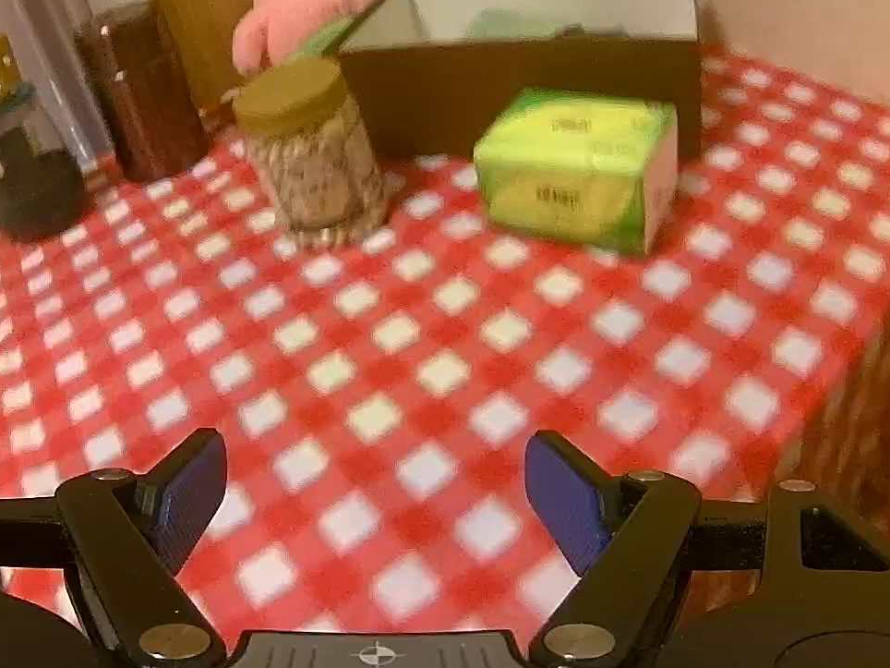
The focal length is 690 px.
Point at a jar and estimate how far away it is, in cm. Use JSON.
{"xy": [308, 148], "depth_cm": 52.8}
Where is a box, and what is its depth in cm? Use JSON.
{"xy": [564, 165], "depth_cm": 46.3}
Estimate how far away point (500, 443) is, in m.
0.390
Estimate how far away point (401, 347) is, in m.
0.475
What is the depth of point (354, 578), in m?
0.340
